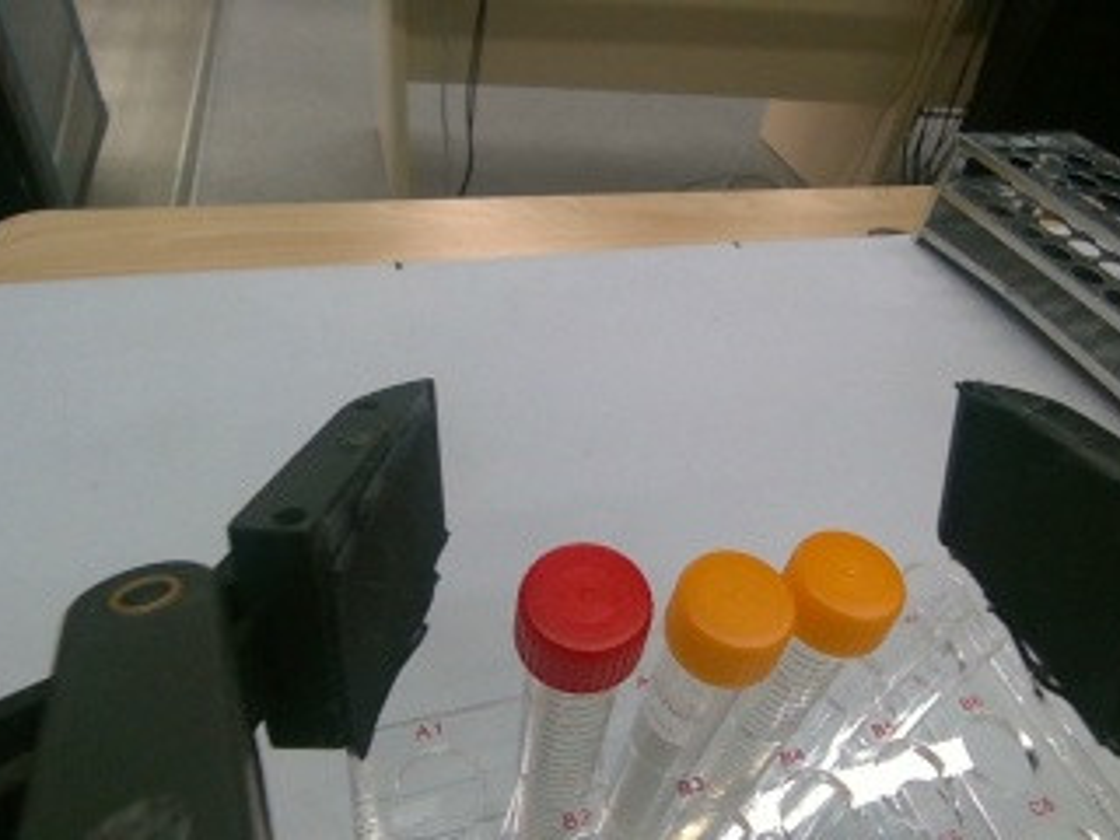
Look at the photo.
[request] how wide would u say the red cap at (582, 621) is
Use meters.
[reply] 0.020m
